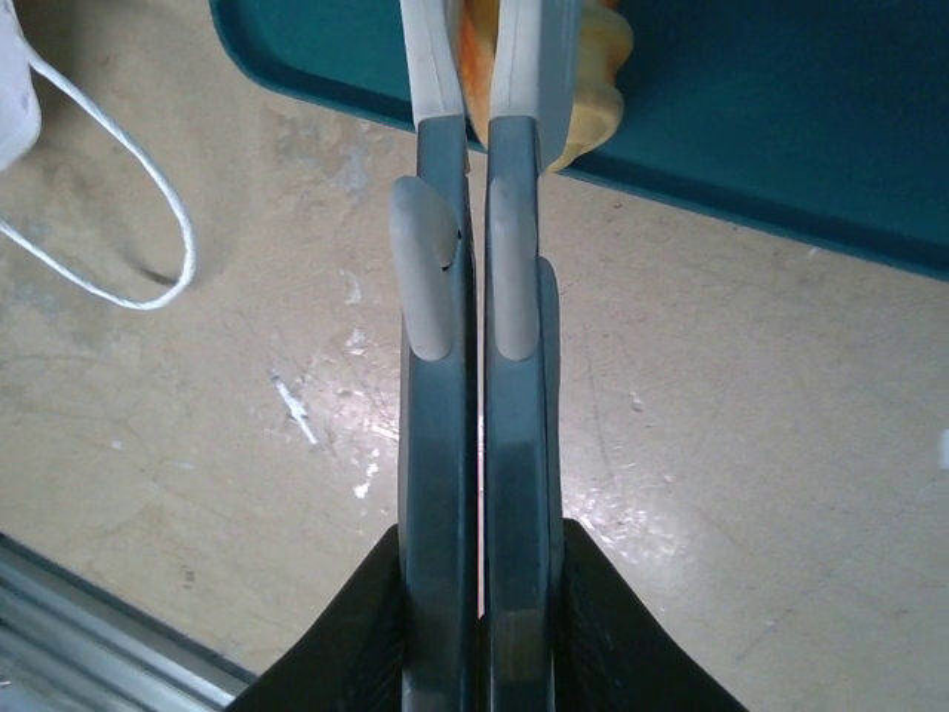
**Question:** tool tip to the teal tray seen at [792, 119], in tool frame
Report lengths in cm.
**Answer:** right 9.2, up 5.5, forward 11.8

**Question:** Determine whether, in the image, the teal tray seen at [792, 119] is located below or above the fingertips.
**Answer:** above

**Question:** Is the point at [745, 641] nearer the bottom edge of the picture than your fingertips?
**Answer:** yes

